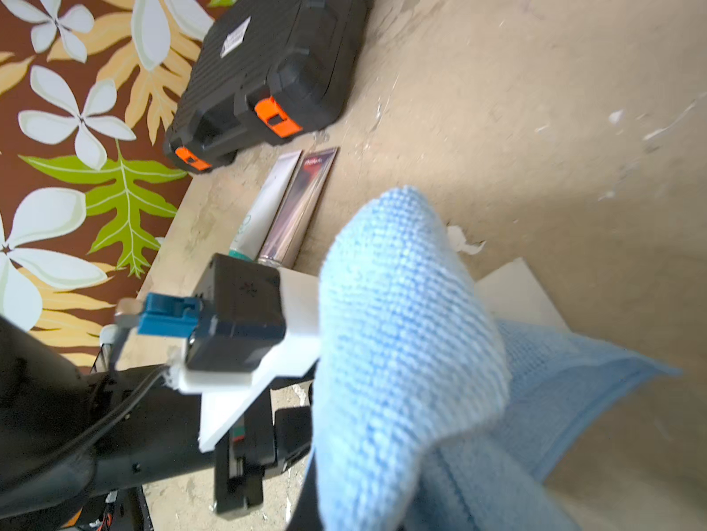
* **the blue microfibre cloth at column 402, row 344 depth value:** 5.9 centimetres
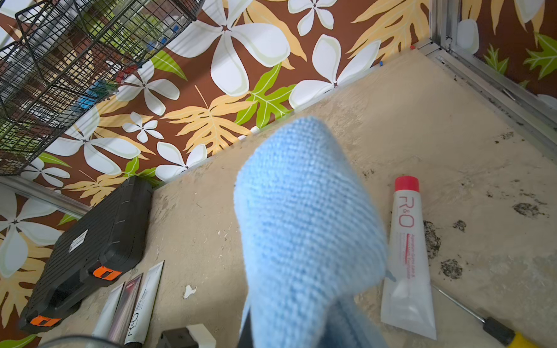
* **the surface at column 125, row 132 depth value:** 57.2 centimetres
